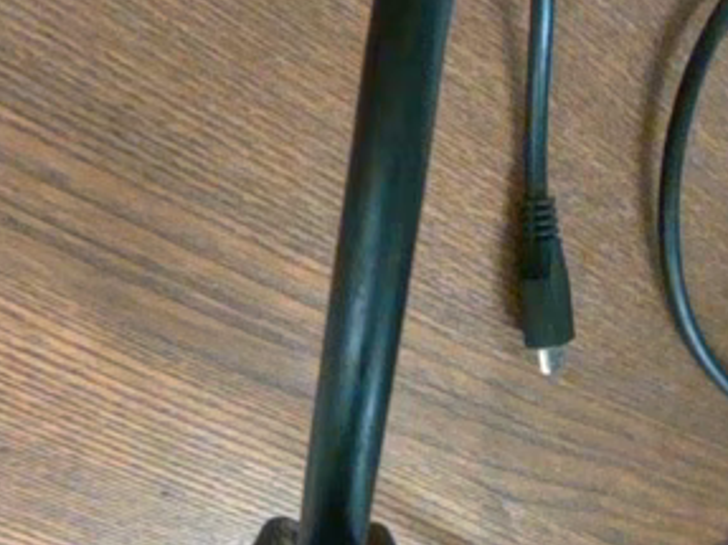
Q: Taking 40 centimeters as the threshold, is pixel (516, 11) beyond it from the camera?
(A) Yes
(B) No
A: (B)
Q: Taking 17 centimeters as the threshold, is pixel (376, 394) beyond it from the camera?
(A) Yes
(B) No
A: (B)
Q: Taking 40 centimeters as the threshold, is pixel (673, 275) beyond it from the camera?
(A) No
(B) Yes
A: (A)
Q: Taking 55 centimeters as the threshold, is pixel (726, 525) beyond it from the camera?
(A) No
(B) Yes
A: (A)
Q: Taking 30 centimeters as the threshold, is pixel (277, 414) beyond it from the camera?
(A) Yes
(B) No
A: (B)
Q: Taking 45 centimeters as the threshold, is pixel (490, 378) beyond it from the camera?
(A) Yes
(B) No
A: (B)
